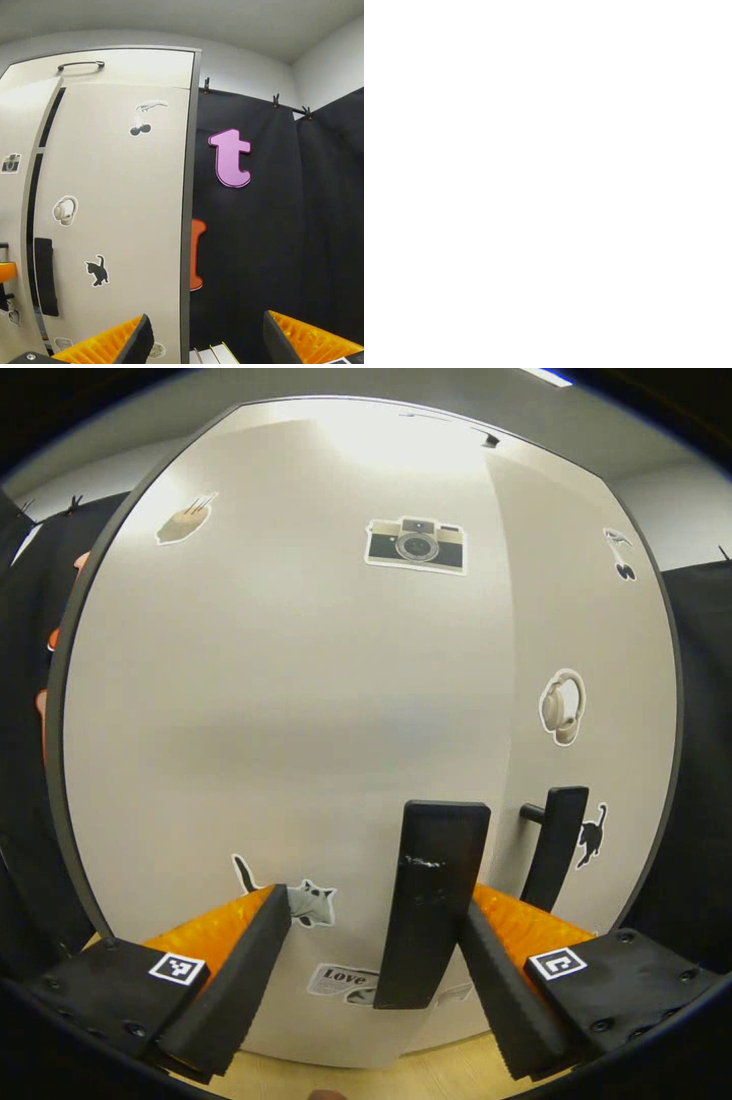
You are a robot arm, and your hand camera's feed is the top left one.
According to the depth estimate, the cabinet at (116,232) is 13.6 inches from the camera.
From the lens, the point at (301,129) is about 43.1 inches away.
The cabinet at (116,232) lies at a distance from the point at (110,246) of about 1.1 inches.
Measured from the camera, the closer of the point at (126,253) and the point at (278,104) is the point at (126,253).
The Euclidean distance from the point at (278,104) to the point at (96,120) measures 41.0 inches.
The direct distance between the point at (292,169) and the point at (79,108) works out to 35.9 inches.
